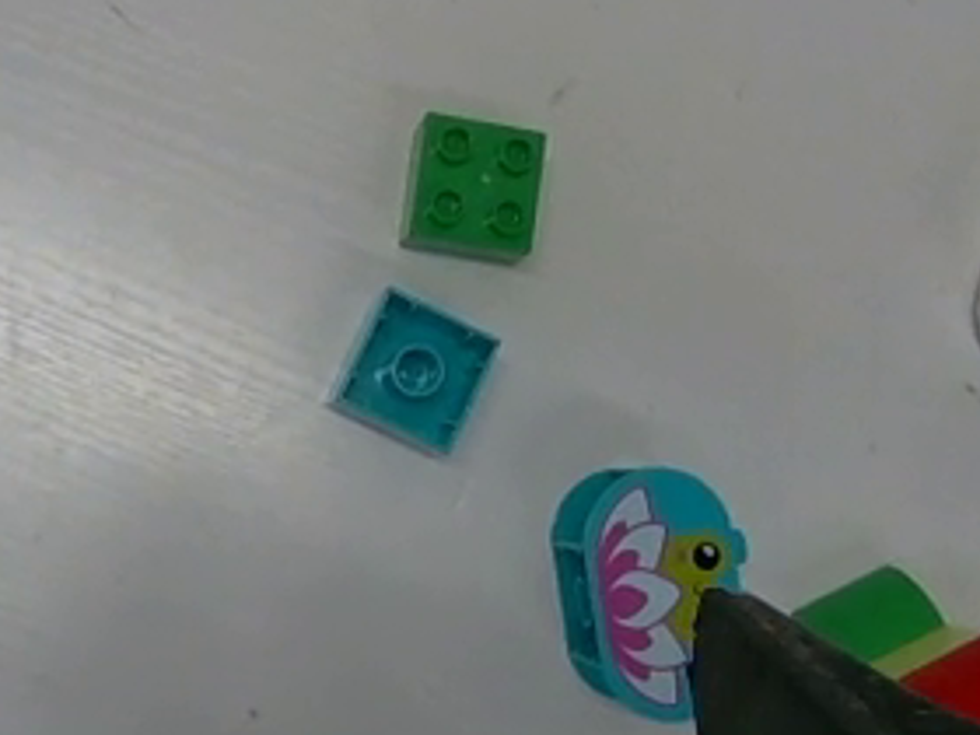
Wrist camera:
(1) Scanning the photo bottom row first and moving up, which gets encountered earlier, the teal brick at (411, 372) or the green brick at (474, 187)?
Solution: the teal brick
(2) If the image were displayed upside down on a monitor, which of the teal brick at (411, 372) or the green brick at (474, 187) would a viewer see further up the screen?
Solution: the teal brick
